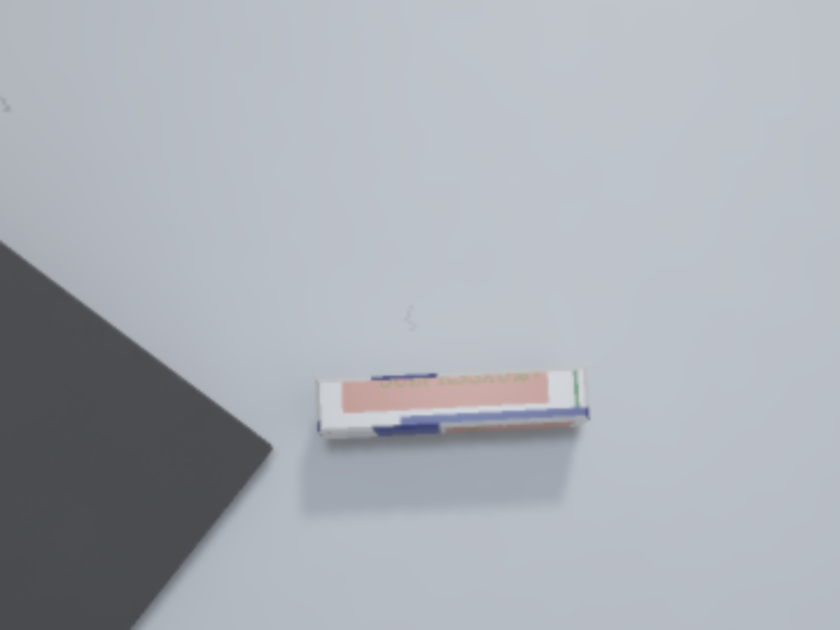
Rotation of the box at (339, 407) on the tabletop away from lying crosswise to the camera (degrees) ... 3
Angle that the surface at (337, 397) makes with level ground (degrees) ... 0
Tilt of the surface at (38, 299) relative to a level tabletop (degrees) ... 25
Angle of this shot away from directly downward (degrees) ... 8
